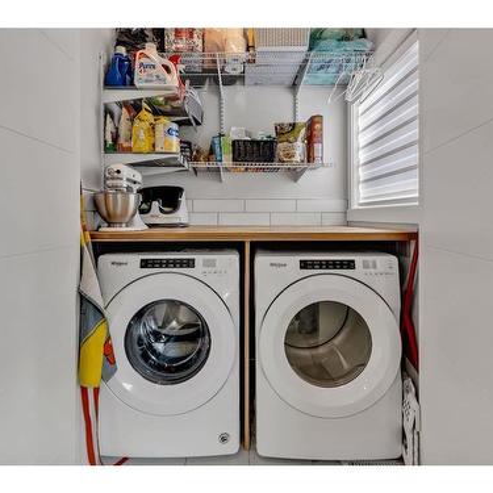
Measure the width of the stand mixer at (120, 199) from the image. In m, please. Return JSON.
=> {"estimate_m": 0.23}
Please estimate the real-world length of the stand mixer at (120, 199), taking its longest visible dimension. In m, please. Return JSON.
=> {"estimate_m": 0.34}
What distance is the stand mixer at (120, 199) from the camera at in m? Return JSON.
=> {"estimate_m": 2.24}
